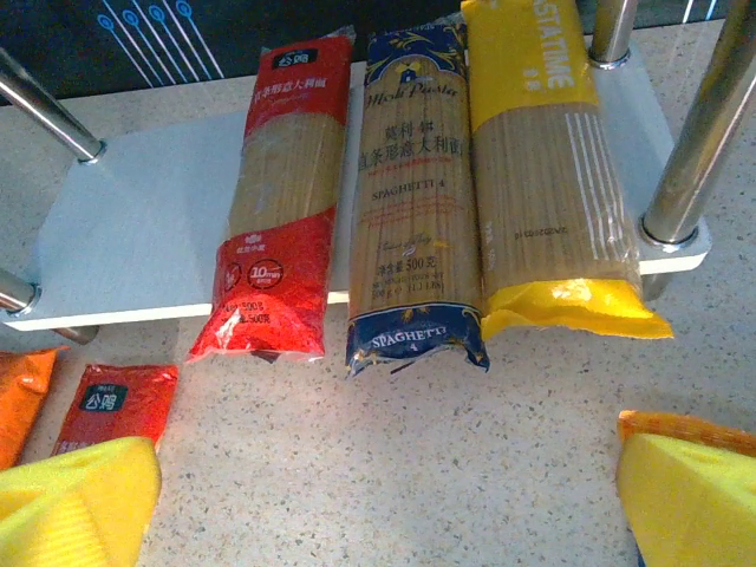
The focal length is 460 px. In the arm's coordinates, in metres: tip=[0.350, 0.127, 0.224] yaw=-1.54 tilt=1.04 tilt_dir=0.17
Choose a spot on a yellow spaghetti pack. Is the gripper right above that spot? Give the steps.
Yellow spaghetti pack: at (558, 233)
Spot straight below the gripper: (470, 536)
Gap right in the image ≈ 0.067 m
Gap up in the image ≈ 0.132 m
Image right, in the arm's axes = (cos(yaw), sin(yaw)) = (cos(-1.54), sin(-1.54)) = (0.031, -1.000)
Image up, in the arm's axes = (-sin(yaw), cos(yaw)) = (1.000, 0.031)
Move = gap right × image right + gap up × image up = 0.067 × (0.031, -1.000) + 0.132 × (1.000, 0.031) = (0.134, -0.063) m
Target = tip + move = (0.350, 0.127) + (0.134, -0.063) = (0.484, 0.064) m
Distance to move = √(0.134² + (-0.063)²) = 0.148 m
Lined up (within 0.02 m)? 0.148 ≥ 0.02, so no
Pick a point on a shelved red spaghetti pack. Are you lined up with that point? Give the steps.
Shelved red spaghetti pack: at (274, 259)
Spot straight below the gripper: (470, 536)
Gap right in the image ≈ -0.093 m
Gap up in the image ≈ 0.142 m
Image right, in the arm's axes = (cos(yaw), sin(yaw)) = (cos(-1.54), sin(-1.54)) = (0.031, -1.000)
Image up, in the arm's axes = (-sin(yaw), cos(yaw)) = (1.000, 0.031)
Move = gap right × image right + gap up × image up = -0.093 × (0.031, -1.000) + 0.142 × (1.000, 0.031) = (0.139, 0.097) m
Target = tip + move = (0.350, 0.127) + (0.139, 0.097) = (0.489, 0.224) m
Distance to move = √(0.139² + 0.097²) = 0.169 m
Lined up (within 0.02 m)? 0.169 ≥ 0.02, so no
